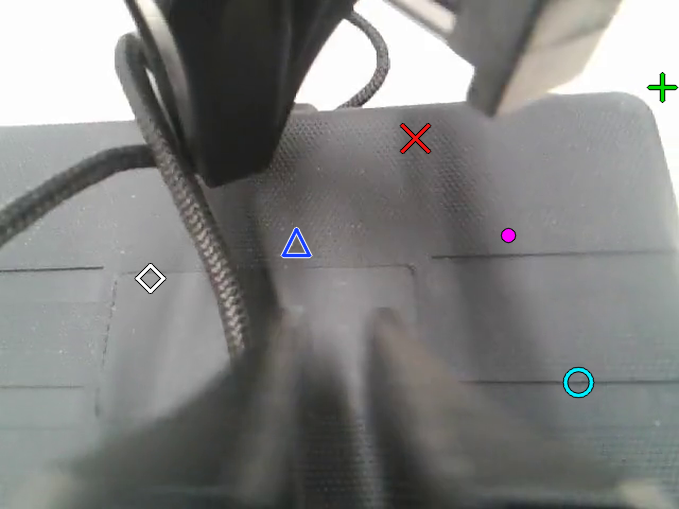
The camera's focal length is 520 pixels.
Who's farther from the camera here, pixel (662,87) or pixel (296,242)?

pixel (662,87)

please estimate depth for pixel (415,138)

about 18 cm

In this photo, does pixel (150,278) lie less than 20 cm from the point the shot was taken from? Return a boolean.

true

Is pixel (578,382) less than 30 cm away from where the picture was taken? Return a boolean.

true

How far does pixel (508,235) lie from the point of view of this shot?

about 16 cm

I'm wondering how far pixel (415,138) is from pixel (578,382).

about 9 cm

